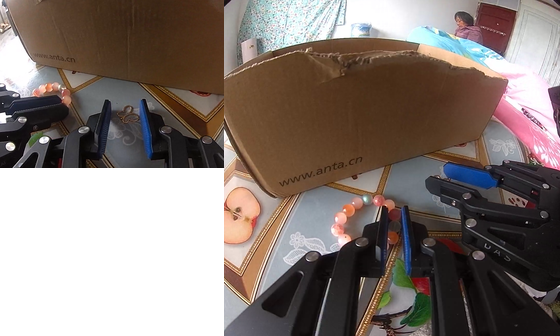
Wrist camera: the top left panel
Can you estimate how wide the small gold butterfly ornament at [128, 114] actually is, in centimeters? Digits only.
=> 1.3
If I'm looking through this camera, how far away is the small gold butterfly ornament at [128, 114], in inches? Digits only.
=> 4.9
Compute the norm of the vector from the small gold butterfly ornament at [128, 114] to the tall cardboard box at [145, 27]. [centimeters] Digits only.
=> 8.0
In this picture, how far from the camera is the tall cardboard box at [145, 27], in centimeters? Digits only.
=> 9.6
